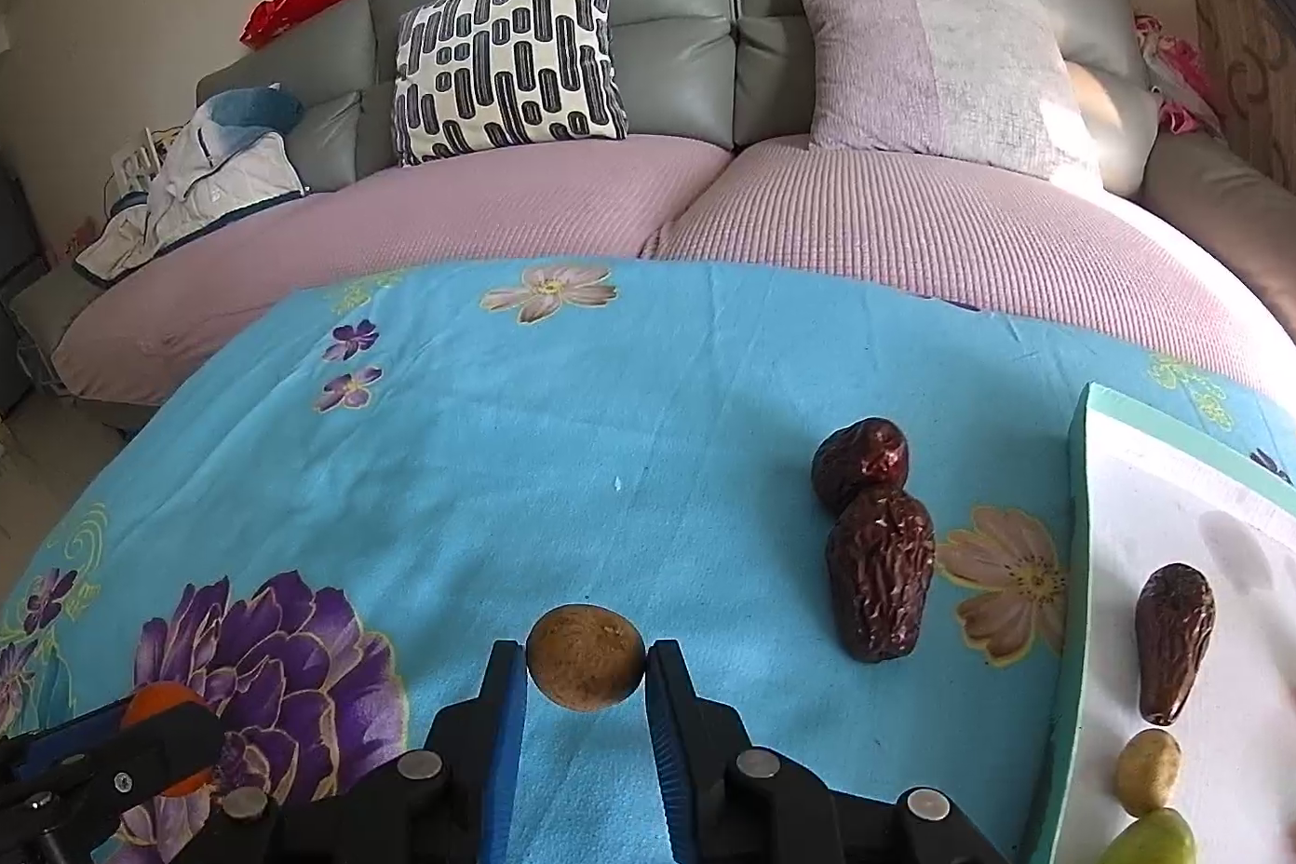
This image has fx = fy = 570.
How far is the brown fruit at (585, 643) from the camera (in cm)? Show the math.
True size ≈ 2.4 cm
Edge pixels: (585, 604), (585, 712)
Apparent size = 712 - 604 = 108 px
Distance from the camera = focal length * true size / apparent size = 570 * 2.4 / 108 = 12.7 cm
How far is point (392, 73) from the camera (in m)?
0.943
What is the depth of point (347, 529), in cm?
23.2
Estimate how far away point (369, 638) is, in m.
0.192
